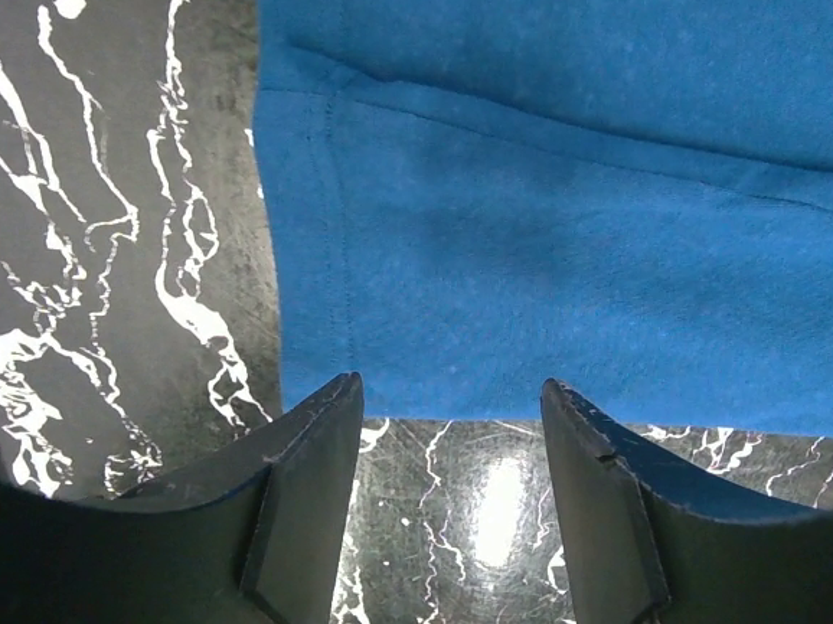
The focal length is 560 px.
Suppose you drive the end effector forward by 4 centimetres. Would you still come up short of the blue cloth @ (631, 185)?
A: Yes B: No
A: Yes
left/right distance from the fingertips to the blue cloth @ (631, 185)
A: right 5.5 centimetres B: left 5.5 centimetres
A: right 5.5 centimetres
